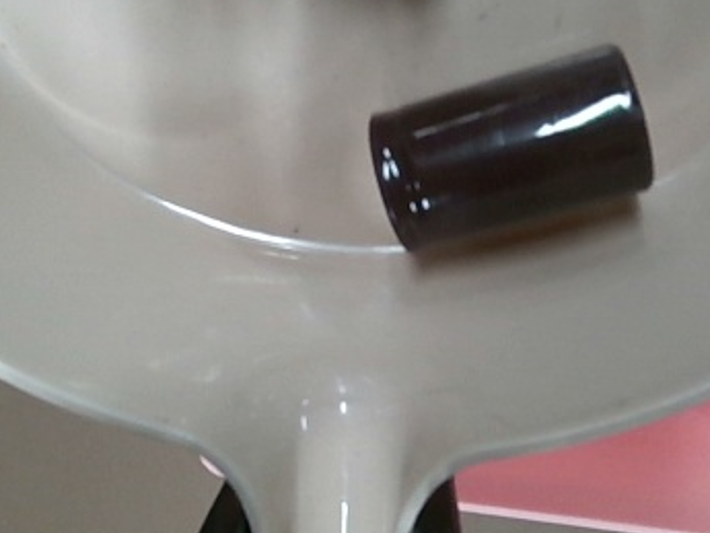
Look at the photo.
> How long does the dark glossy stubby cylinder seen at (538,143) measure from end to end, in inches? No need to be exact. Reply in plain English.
Looks like 2 inches.
